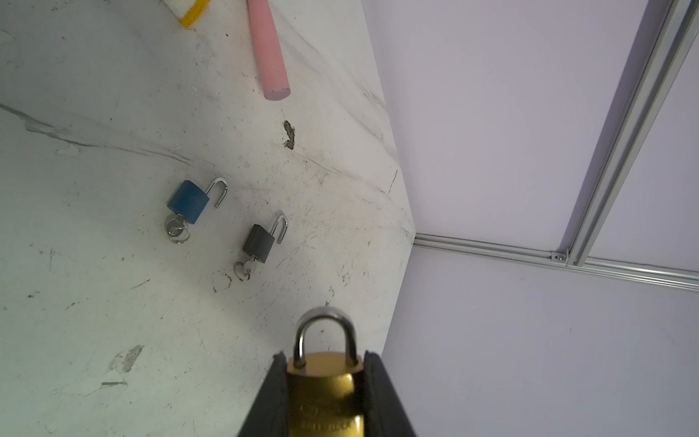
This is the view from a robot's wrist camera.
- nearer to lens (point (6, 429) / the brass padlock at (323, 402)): The brass padlock at (323, 402).
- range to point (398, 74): 21.3 inches.
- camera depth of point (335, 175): 17.0 inches.
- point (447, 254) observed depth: 34.7 inches.
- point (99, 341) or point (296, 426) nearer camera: Point (296, 426).
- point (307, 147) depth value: 14.2 inches.
